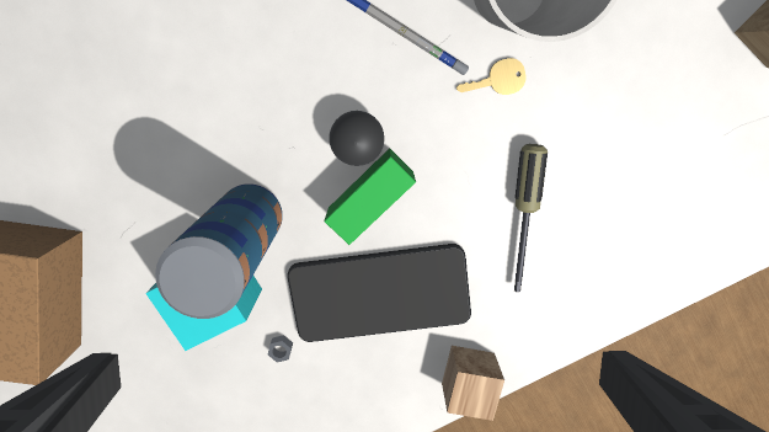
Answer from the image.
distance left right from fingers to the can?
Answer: left by 8.5 cm
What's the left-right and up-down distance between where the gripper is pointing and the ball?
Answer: left by 0.6 cm, then up by 1.3 cm
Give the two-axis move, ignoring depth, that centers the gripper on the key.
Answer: right by 10.7 cm, then up by 5.5 cm
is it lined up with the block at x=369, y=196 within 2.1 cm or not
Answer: no
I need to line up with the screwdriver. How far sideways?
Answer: right by 13.0 cm
